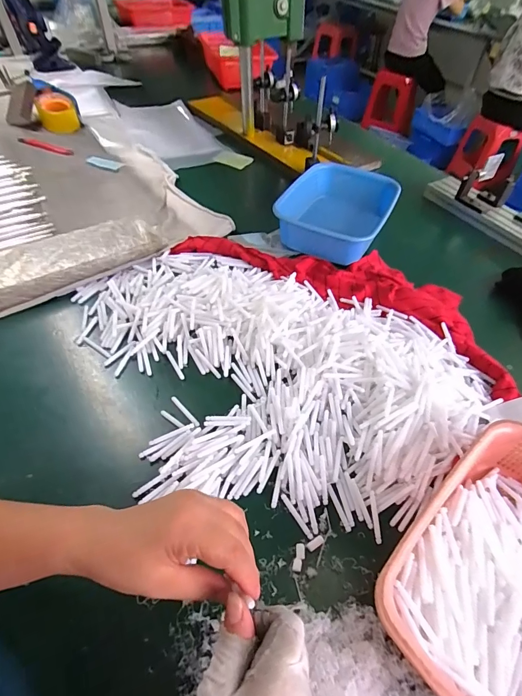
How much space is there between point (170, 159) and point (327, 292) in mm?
618

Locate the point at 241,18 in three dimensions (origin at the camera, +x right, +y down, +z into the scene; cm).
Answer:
(-3.6, -68.2, 88.7)

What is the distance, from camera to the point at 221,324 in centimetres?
58.6

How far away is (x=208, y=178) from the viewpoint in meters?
1.018

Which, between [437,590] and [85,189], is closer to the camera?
[437,590]

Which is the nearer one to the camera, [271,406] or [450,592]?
[450,592]

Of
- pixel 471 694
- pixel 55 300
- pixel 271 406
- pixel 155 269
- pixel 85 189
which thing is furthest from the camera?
pixel 85 189

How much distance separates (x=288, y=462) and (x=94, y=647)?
0.845 feet

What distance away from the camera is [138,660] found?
30.9 centimetres

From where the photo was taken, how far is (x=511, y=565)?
0.332 metres

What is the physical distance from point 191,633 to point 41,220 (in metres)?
0.695

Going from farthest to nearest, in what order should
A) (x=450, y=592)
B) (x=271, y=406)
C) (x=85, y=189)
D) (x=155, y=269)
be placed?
(x=85, y=189), (x=155, y=269), (x=271, y=406), (x=450, y=592)

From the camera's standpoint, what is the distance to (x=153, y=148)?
1045mm

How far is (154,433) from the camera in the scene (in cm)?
46.9

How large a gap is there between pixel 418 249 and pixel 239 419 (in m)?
0.730

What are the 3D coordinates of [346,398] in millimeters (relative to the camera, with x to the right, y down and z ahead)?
(120, 74, 506)

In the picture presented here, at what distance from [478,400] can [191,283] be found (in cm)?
48.0

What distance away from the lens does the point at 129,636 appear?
321 millimetres

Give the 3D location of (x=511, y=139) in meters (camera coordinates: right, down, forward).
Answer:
(1.475, -1.197, 2.262)

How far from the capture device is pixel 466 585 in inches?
12.54

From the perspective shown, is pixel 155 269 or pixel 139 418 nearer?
pixel 139 418

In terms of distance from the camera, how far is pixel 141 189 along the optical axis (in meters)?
0.898

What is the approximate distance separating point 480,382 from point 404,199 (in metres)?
0.608
